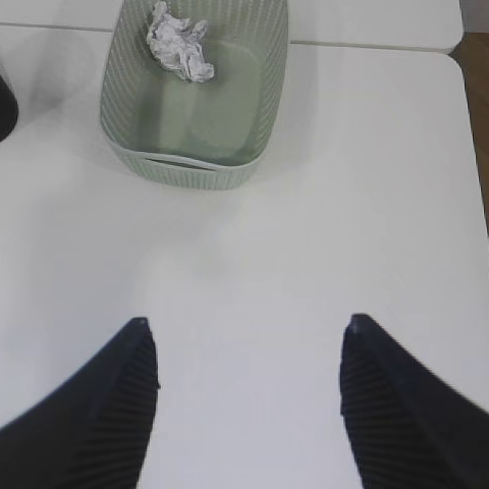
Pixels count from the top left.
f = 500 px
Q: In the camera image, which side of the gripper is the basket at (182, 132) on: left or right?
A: left
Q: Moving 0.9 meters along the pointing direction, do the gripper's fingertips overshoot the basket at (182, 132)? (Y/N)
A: Y.
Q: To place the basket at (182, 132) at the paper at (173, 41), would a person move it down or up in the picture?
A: up
